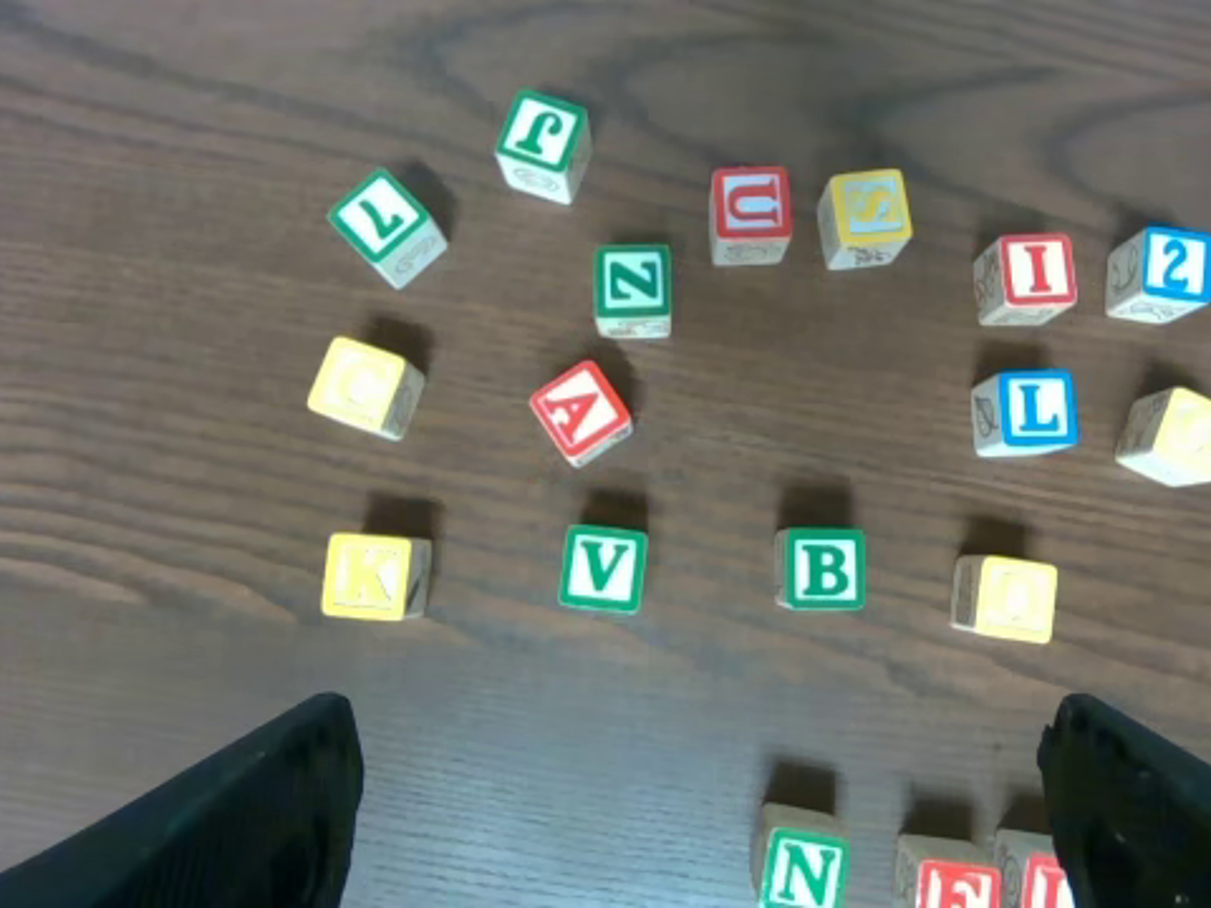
(1) If a strip of tape covers one side edge of the picture far enough to hide the red-lettered cube at (579, 407) but not the yellow cube at (367, 387), which edge is it on: left or right?
Solution: right
(2) In top-left-origin pixel coordinates, is the y of the red-lettered cube at (579, 407) minus the y of the small wooden cube at (546, 142) negative or positive?
Solution: positive
(3) Using the usual image convention with the origin at the top-left corner, which has a smaller row index: the red-lettered cube at (579, 407) or the small wooden cube at (546, 142)?
Solution: the small wooden cube
